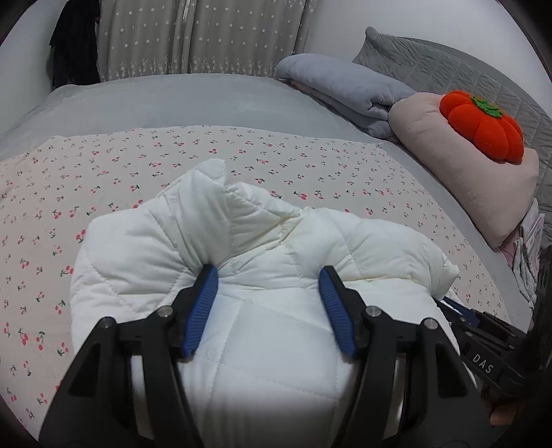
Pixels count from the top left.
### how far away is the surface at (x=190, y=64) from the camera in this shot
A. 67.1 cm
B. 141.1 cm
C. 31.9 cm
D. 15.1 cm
B

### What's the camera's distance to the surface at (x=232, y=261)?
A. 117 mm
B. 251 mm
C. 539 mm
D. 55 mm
A

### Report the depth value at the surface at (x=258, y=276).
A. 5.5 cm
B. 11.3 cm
B

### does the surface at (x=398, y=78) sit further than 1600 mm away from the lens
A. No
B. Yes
A

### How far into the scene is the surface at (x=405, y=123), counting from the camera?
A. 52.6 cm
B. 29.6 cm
A

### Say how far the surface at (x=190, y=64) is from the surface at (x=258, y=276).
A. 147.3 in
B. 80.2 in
B

